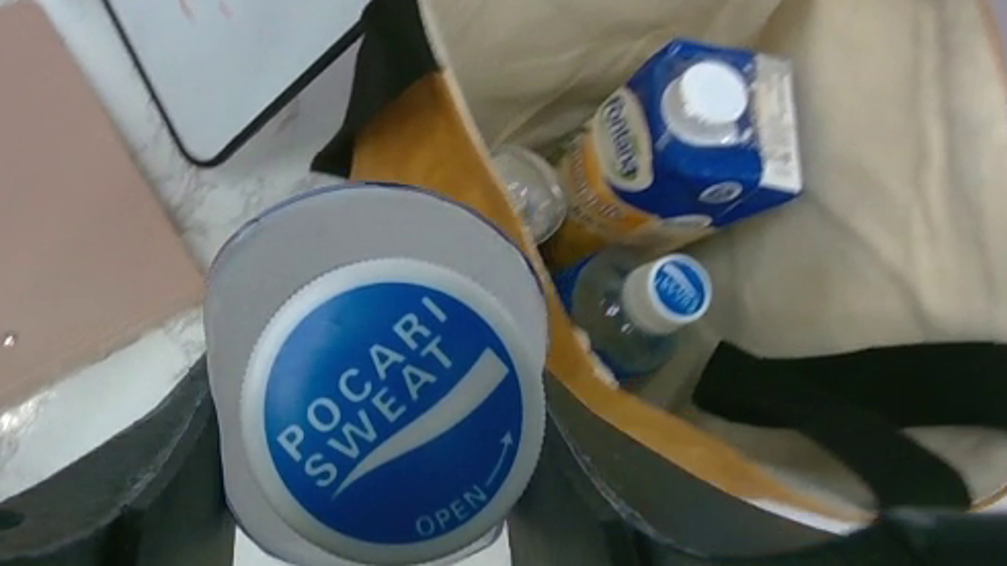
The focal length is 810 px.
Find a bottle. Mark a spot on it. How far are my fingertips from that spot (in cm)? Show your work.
Where the fingertips would meet: at (375, 364), depth ≈ 14.9 cm
Bottle: at (628, 306), depth ≈ 34.6 cm
Ahead = object depth - fingertip depth = 34.6 - 14.9 = 19.7 cm
Right of the fingertips ≈ 10.7 cm
Down from the fingertips ≈ 0.3 cm
Total distance = sqrt(ahead^2 + right^2 + down^2) = sqrt(19.7^2 + 10.7^2 + 0.3^2) = 22.4 cm
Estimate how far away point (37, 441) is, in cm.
46.1
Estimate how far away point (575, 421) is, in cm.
10.4
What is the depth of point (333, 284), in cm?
9.1
